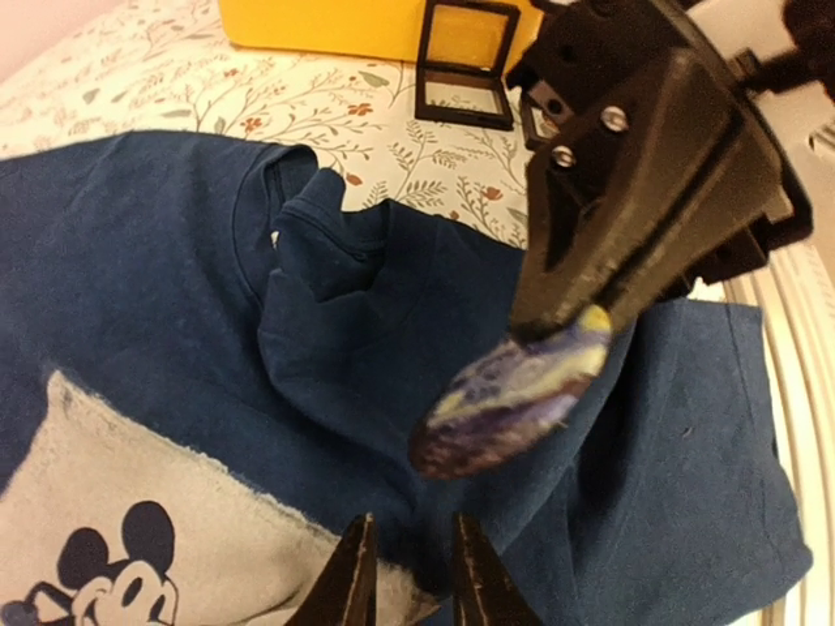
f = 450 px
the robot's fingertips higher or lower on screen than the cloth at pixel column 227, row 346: Lower
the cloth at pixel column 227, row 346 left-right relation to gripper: Left
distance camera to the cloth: 17 cm
